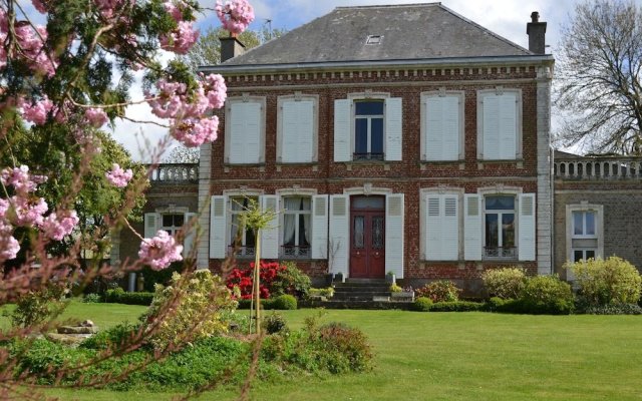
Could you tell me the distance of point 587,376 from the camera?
9969 mm

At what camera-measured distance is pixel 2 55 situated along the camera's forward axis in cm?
610

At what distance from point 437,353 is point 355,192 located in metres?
11.8

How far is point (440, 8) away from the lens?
2491 cm

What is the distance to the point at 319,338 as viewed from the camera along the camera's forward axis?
409 inches

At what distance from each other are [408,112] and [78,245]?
19.8 metres

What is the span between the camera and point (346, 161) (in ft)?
75.6

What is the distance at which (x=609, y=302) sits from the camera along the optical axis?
62.3ft

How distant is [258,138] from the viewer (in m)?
23.7

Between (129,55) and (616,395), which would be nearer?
(129,55)

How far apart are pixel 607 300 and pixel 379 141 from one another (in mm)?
7230

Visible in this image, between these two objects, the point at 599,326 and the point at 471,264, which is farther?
the point at 471,264

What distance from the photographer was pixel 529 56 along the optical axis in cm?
2200

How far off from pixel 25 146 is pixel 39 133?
1.63 ft

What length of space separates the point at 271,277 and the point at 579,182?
26.8ft

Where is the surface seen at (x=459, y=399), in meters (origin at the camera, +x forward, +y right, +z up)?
(8.58, 1.35, -1.94)

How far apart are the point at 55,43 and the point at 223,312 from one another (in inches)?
224

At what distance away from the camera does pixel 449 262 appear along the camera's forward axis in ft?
73.4

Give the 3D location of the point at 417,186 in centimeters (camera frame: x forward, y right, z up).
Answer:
(2272, 250, 35)

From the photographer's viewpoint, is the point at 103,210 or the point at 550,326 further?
the point at 550,326

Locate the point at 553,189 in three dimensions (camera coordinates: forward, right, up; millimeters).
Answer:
(22438, 5921, 269)

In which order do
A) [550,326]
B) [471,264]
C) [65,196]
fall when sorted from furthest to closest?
1. [471,264]
2. [550,326]
3. [65,196]

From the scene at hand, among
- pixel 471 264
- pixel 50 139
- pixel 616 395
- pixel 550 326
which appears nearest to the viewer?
pixel 50 139
